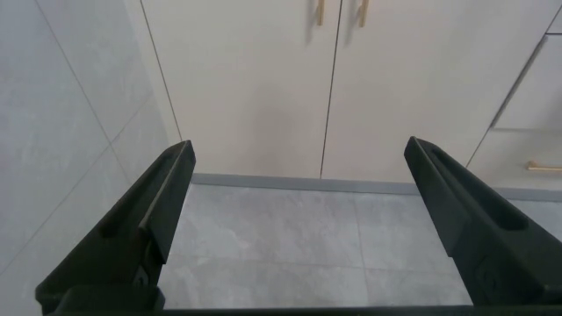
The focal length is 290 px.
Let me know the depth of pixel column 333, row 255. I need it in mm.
859
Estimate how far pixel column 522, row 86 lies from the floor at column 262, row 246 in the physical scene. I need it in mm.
798
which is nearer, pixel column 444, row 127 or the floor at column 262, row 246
pixel column 444, row 127
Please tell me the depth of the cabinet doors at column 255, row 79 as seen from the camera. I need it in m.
0.693
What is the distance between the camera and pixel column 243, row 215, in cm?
96.4
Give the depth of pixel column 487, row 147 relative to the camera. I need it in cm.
79.8
